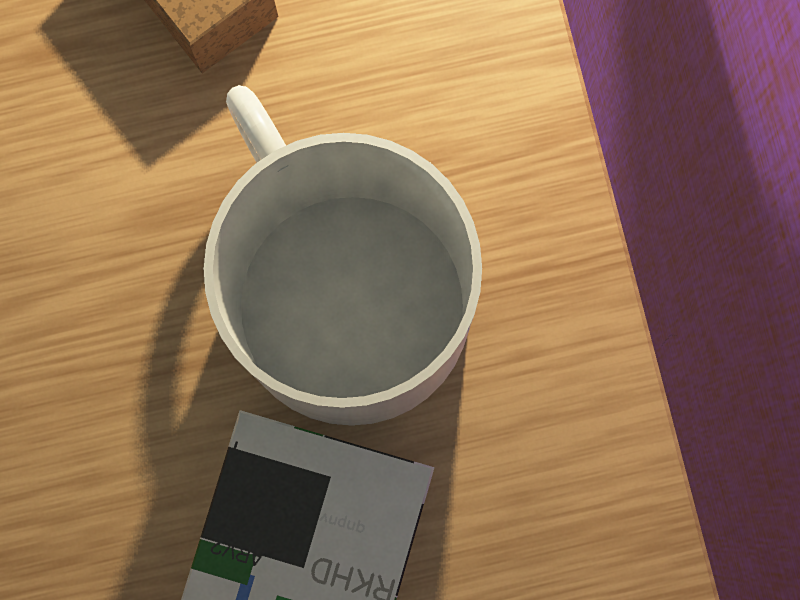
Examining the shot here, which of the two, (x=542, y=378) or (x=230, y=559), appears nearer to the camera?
(x=230, y=559)

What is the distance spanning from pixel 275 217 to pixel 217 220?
0.07m

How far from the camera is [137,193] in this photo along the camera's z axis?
0.59 m

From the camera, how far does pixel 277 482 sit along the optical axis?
541 mm

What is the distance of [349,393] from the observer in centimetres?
57.0

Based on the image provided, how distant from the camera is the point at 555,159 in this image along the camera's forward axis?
58.8 cm

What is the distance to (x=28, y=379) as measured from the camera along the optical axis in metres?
0.57

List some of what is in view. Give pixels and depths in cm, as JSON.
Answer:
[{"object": "mug", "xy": [341, 271], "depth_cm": 57.7}]

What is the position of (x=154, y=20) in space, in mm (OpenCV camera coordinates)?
(-97, -111, 596)

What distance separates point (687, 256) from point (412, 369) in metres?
0.25

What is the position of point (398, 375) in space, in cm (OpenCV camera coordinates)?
(-0.1, 2.9, 57.1)

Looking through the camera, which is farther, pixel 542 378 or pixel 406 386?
pixel 542 378

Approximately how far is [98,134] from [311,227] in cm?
9.2

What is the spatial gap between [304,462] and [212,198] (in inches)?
4.49

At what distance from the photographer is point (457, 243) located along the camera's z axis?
0.54 m

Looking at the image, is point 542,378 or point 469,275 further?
point 542,378

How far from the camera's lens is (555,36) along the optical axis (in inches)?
23.42

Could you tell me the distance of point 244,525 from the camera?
0.54 m
